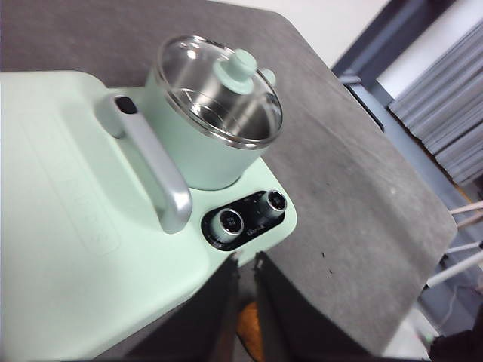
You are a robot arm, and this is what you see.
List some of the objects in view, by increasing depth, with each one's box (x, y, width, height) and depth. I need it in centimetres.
- mint green electric griddle: [0, 71, 297, 290], 25.4 cm
- mint green pot: [137, 36, 145, 154], 41.3 cm

